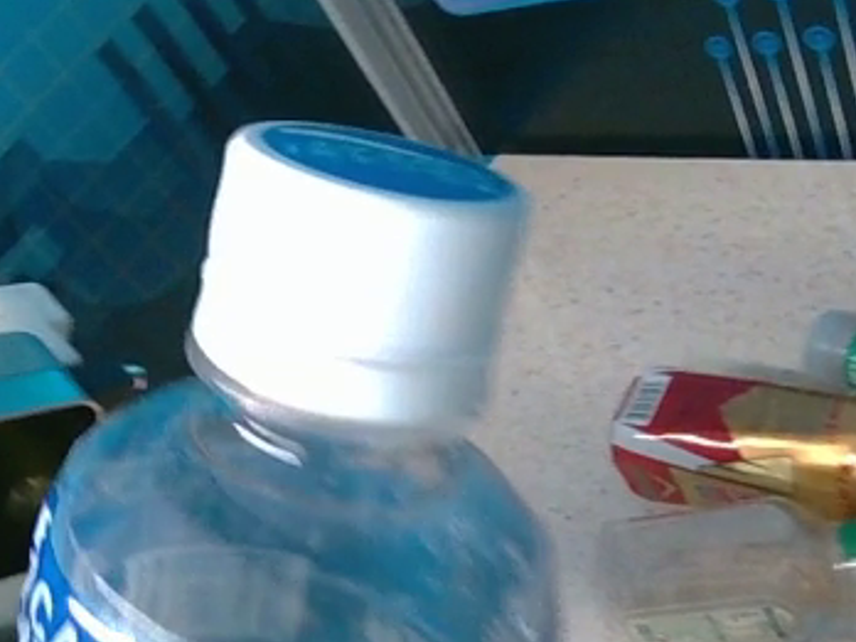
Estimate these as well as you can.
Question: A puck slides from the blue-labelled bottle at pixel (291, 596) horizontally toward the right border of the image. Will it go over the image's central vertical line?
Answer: Yes

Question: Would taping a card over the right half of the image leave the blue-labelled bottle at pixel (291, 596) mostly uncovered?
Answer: Yes

